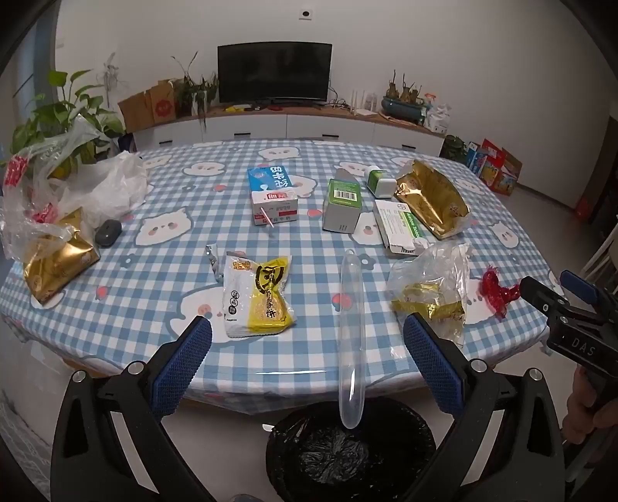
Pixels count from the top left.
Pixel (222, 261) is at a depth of 0.30 m.
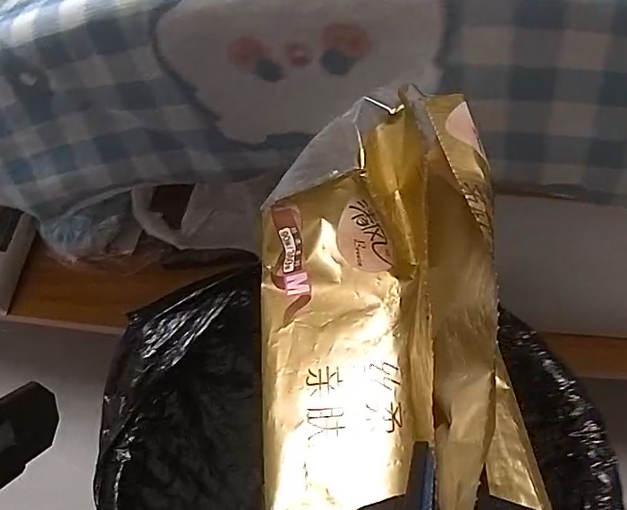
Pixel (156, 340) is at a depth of 0.31 m.
